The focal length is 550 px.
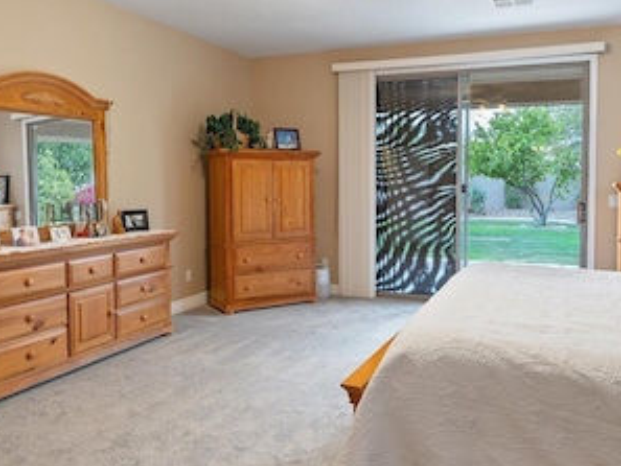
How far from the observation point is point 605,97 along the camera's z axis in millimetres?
4641

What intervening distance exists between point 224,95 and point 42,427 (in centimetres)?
368

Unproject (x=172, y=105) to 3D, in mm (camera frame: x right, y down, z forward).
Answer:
(-1221, -1164, 4977)

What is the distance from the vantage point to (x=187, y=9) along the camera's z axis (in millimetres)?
4335

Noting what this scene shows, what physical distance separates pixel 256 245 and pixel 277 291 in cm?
49

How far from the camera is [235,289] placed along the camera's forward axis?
16.7ft

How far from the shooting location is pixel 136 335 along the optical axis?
4.13 metres

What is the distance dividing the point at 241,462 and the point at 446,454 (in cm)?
109

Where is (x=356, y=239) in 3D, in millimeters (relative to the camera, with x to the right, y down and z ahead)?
(496, 43, 5743)

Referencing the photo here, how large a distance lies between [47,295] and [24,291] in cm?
17

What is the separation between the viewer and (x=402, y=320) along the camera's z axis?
4.72 metres

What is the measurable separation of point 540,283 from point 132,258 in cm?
278

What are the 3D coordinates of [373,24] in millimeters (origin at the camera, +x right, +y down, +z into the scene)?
(552, -1810, 4619)

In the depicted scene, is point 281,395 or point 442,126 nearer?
point 281,395

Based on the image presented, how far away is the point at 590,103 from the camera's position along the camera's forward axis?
4727mm

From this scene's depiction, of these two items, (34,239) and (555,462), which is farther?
(34,239)

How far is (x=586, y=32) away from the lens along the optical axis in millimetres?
4637

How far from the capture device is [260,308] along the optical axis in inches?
205

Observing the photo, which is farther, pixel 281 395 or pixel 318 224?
pixel 318 224

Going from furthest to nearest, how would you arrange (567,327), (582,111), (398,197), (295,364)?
(398,197), (582,111), (295,364), (567,327)

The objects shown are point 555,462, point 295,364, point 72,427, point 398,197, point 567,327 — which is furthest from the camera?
point 398,197

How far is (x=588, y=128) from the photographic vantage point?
4797 millimetres

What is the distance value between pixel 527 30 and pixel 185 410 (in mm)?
4173
